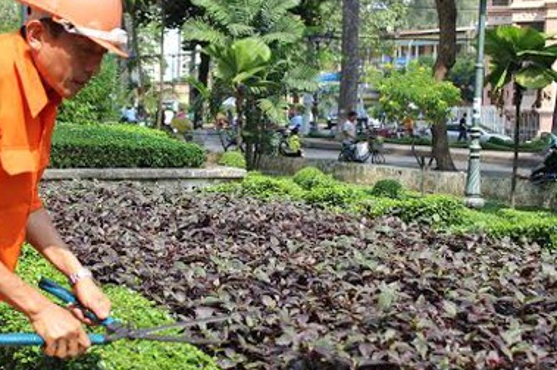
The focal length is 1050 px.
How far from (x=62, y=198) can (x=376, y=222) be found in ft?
8.39

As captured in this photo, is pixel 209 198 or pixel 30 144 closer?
pixel 30 144

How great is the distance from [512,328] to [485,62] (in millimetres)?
15164

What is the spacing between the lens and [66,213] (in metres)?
7.22

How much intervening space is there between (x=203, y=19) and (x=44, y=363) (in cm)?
2037

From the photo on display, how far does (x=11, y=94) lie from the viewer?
2.67 m

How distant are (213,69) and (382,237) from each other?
14.2 meters

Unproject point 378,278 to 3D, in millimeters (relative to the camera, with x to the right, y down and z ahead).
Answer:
(456, 427, 4835)

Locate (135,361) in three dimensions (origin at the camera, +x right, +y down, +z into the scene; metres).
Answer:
(-0.48, 0.59, 3.50)

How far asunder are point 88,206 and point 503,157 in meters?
29.0

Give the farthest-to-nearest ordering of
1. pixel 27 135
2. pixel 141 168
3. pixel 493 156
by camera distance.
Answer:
pixel 493 156
pixel 141 168
pixel 27 135

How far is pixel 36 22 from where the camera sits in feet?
9.08

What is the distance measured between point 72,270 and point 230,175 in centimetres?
839

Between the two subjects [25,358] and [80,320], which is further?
[25,358]

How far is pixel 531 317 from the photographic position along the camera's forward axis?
4.02 m

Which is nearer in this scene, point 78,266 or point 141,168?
point 78,266

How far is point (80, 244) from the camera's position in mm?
5961

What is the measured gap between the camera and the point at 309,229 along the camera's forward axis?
22.0 ft

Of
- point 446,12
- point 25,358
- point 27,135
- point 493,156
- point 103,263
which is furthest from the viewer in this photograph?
point 493,156

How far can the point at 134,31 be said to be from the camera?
106 ft

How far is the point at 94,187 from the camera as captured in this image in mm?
9175

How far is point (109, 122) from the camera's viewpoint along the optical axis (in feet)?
49.7

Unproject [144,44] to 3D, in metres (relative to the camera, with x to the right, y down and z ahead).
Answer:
(-7.21, -7.58, 56.32)
